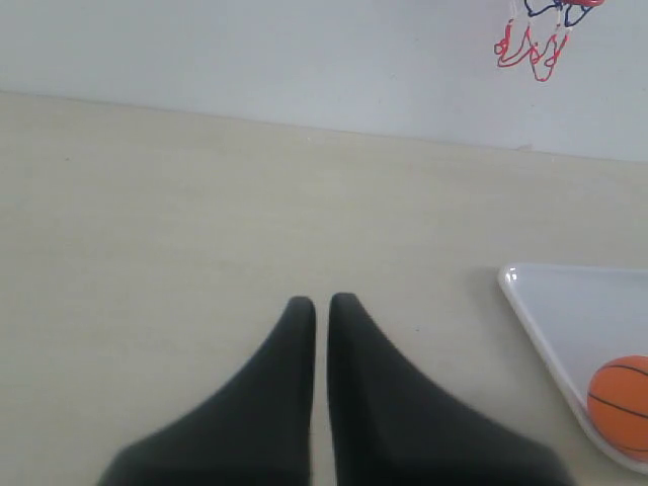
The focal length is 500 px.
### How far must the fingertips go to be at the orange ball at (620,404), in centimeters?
around 26.8 cm

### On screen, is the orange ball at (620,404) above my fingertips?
no

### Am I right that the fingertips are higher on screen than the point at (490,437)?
yes

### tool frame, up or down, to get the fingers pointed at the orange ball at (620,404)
down

